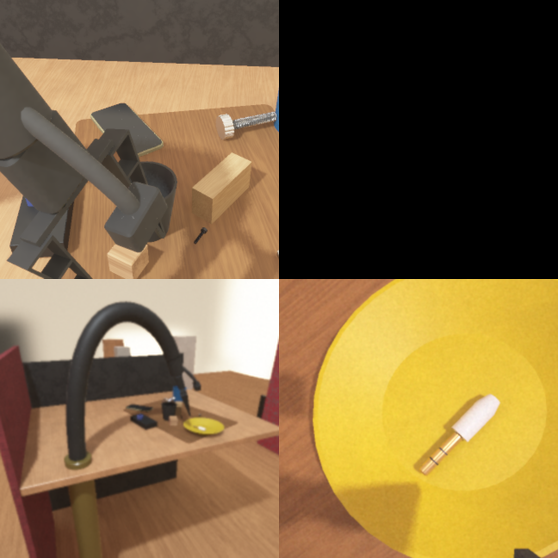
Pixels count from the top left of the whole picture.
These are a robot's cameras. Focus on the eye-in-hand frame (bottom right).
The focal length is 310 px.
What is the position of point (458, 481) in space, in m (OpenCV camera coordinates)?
(0.022, 0.036, 0.174)

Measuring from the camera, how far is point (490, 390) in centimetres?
18.2

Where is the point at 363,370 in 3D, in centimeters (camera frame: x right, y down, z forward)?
(-3.4, -3.0, 18.9)

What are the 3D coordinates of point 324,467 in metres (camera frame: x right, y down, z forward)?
(-0.053, 0.028, 0.168)

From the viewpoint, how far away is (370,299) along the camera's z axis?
184 millimetres

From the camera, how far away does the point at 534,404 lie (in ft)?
0.578

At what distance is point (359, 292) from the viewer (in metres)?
0.214

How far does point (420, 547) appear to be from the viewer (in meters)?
0.153

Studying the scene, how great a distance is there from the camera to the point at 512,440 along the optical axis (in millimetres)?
174

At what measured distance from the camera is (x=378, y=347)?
0.624 feet

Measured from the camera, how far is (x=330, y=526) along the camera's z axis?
18.4 centimetres

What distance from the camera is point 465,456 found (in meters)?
0.176
